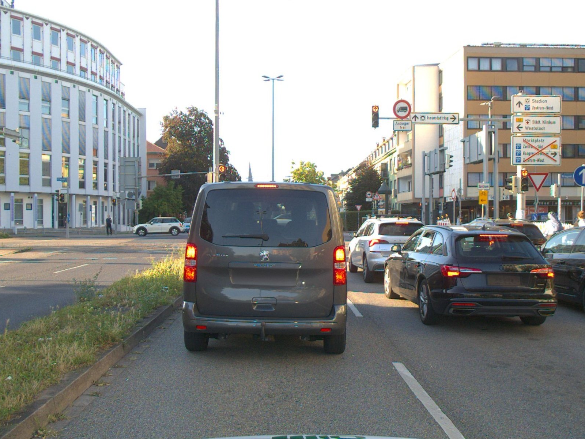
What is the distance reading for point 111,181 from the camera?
7183 centimetres

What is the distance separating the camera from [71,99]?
64202mm

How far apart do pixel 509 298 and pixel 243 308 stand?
12.4 ft

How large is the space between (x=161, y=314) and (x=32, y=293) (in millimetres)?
4774

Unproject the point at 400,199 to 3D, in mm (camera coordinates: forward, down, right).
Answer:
(73079, -2300, 13309)

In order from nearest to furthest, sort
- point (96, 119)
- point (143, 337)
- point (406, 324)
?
1. point (143, 337)
2. point (406, 324)
3. point (96, 119)

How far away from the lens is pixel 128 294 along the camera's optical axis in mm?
10242

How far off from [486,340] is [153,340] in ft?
13.9

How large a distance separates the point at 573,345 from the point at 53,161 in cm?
6218

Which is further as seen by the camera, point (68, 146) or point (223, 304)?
point (68, 146)

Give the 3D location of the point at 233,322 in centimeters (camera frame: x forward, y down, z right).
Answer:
(611, 101, -61)

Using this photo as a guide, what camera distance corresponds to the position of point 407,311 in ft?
32.7

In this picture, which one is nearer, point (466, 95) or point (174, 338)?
point (174, 338)

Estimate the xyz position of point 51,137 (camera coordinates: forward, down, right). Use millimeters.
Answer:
(61783, -8201, -25336)

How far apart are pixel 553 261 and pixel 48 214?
206 ft

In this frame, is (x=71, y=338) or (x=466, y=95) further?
(x=466, y=95)

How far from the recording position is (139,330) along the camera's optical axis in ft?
23.9

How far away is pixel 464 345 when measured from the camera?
742cm

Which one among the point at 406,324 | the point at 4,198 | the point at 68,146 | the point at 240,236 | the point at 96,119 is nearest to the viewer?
the point at 240,236

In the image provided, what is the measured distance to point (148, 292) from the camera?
8764 mm

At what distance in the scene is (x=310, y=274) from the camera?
6287mm

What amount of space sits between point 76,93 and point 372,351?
64588mm

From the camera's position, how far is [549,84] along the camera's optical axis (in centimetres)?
6118
